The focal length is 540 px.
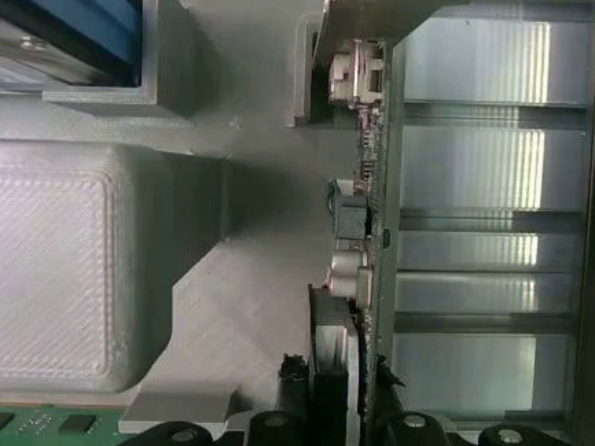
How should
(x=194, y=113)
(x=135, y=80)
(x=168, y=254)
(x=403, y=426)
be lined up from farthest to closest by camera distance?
(x=194, y=113) → (x=135, y=80) → (x=403, y=426) → (x=168, y=254)

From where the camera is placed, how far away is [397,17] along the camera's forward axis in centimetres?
10.4

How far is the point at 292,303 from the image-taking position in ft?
0.657

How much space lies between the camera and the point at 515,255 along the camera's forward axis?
0.665ft

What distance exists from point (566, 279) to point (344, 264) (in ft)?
0.369

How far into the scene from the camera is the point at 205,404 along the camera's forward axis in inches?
7.65

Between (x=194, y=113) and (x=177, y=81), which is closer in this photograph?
(x=177, y=81)

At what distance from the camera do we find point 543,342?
0.206 m

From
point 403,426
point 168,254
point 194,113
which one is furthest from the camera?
point 194,113

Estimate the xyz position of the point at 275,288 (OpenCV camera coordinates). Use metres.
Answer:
(-0.008, 0.024, 0.200)

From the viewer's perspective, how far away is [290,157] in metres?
0.195

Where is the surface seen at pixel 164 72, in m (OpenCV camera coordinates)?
(-0.039, -0.044, 0.158)

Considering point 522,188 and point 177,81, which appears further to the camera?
point 522,188

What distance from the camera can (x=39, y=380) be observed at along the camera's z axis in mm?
58

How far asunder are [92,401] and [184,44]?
0.441ft

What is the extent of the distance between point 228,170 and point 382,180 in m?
0.084

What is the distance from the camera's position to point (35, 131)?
7.62 inches

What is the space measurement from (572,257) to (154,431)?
166mm

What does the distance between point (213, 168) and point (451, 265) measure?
95mm

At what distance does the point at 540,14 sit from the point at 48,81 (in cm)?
16.8

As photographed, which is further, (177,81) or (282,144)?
(282,144)

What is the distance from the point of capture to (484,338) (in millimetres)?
206

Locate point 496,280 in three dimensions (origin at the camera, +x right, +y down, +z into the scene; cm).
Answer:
(7.6, 2.2, 20.4)
